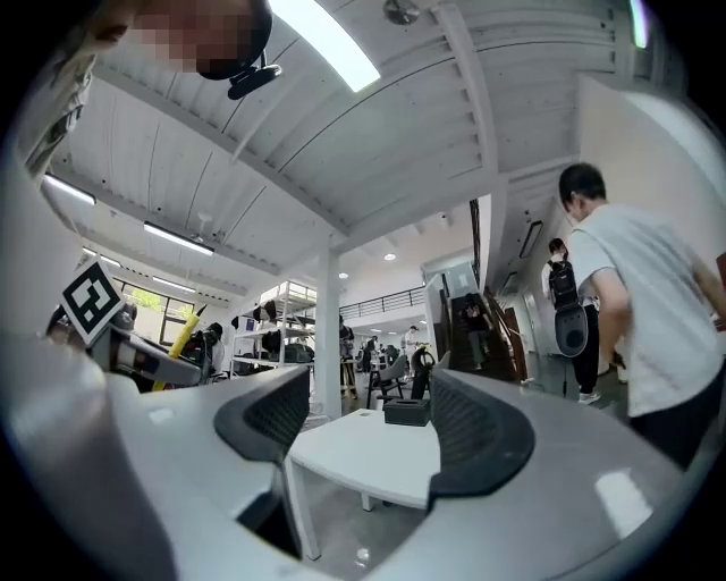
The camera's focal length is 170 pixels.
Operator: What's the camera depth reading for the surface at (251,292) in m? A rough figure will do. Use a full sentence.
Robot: From where the picture was taken, the surface at (251,292) is about 4.2 meters away.
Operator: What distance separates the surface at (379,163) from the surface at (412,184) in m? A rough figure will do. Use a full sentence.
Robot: Going straight from the surface at (379,163) to the surface at (412,184) covers 0.5 meters.
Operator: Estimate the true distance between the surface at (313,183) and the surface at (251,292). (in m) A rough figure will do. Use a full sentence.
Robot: Going straight from the surface at (313,183) to the surface at (251,292) covers 3.9 meters.
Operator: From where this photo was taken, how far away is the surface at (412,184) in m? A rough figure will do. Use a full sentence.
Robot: From the look of it, the surface at (412,184) is 1.8 meters from the camera.
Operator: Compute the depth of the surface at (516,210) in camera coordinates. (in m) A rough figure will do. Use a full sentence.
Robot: The estimated depth of the surface at (516,210) from the camera is 2.0 meters.
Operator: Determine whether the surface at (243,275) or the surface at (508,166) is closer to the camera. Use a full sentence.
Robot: Of the two, the surface at (243,275) and the surface at (508,166), the one nearest the camera is the surface at (508,166).
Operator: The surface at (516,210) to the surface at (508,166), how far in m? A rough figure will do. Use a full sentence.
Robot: Between the surface at (516,210) and the surface at (508,166), the distance is 1.1 meters.
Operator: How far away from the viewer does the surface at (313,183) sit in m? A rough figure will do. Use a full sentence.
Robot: Seen from the camera, the surface at (313,183) lies at a depth of 1.7 meters.
